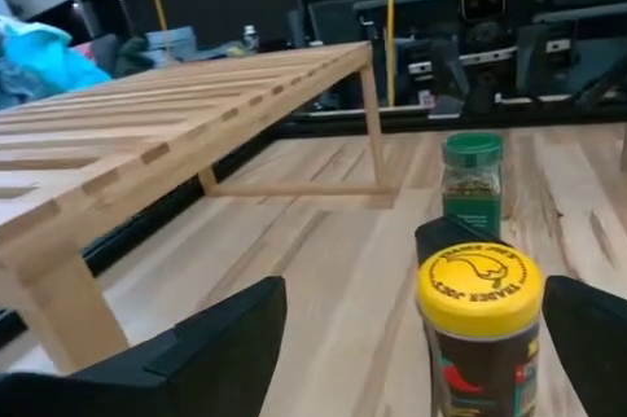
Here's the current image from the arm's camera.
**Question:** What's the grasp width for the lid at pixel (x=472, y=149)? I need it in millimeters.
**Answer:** 40 mm

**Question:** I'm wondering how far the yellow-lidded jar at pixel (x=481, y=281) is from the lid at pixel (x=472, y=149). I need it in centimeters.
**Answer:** 16.0 cm

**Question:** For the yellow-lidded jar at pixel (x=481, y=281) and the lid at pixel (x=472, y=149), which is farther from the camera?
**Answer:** the lid

